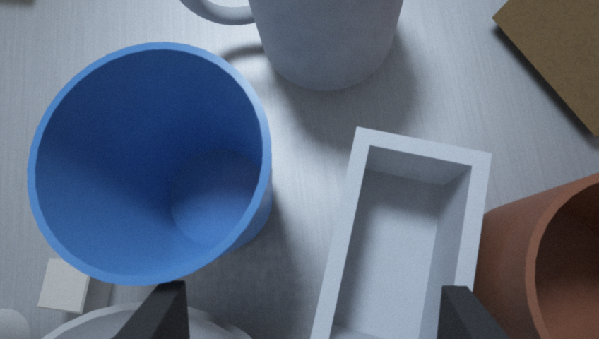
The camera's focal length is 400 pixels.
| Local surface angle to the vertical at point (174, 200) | 90 degrees |
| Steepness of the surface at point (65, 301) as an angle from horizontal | 0 degrees |
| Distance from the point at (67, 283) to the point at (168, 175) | 7.2 centimetres |
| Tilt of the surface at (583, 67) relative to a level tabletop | 62 degrees |
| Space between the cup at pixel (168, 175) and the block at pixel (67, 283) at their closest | 3.4 centimetres |
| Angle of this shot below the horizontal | 76 degrees |
